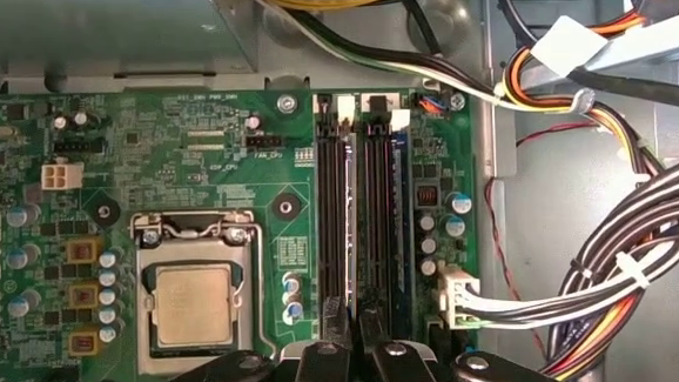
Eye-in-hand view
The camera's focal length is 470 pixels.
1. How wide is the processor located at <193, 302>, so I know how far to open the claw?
3.1 cm
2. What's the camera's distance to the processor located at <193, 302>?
18.8 cm
